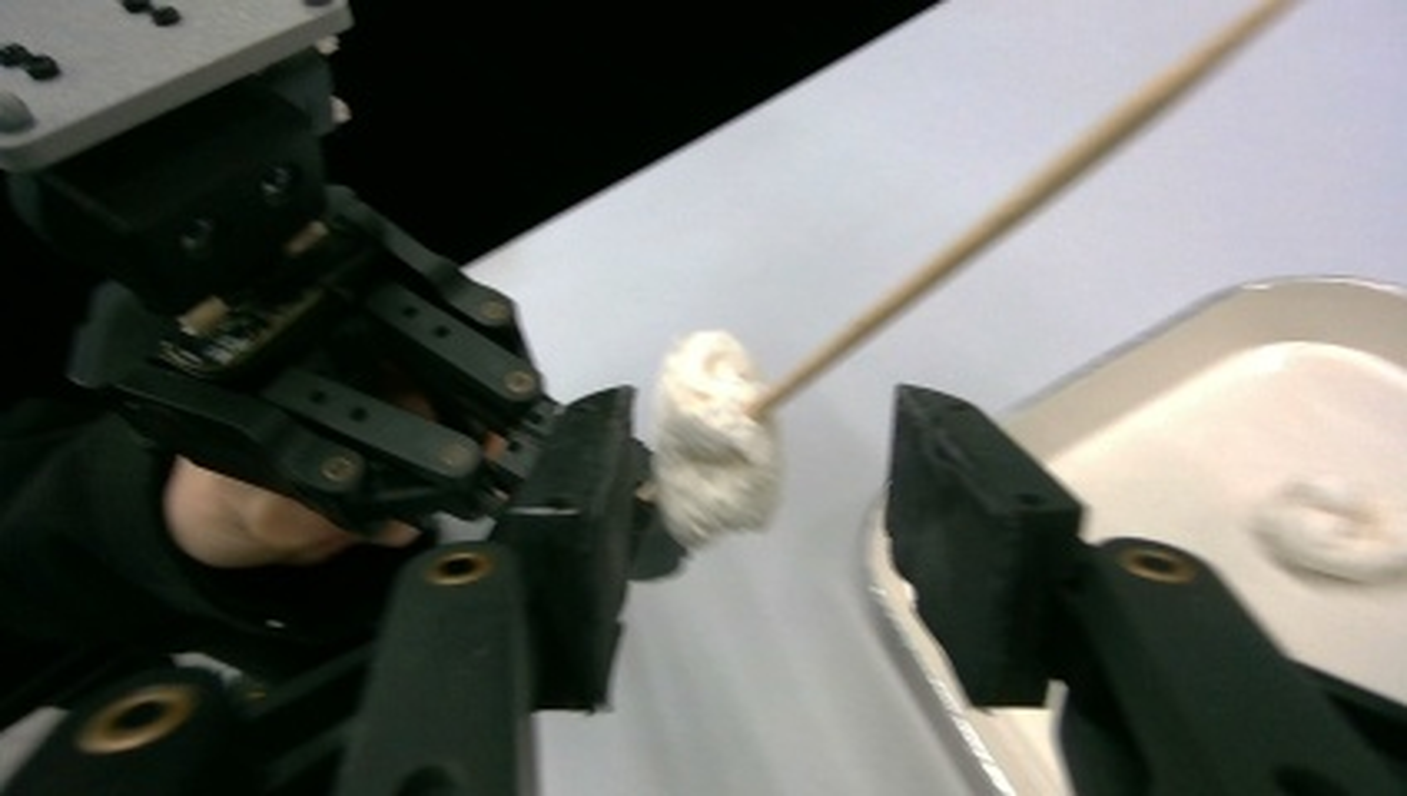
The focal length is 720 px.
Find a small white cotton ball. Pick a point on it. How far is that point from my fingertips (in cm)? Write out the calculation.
Where the fingertips would meet: pixel (759, 439), depth ≈ 11.2 cm
Small white cotton ball: pixel (715, 446), depth ≈ 10.6 cm
Forward = object depth - fingertip depth = 10.6 - 11.2 = -0.6 cm
Right of the fingertips ≈ -0.7 cm
Down from the fingertips ≈ 0.1 cm
Distance = sqrt(forward^2 + right^2 + down^2) = sqrt((-0.6)^2 + (-0.7)^2 + 0.1^2) = 0.9 cm
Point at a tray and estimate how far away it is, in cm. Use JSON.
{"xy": [1249, 402], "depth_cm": 19.0}
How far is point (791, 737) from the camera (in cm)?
17.9
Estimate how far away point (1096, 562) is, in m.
0.07
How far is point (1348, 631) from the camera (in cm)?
14.6
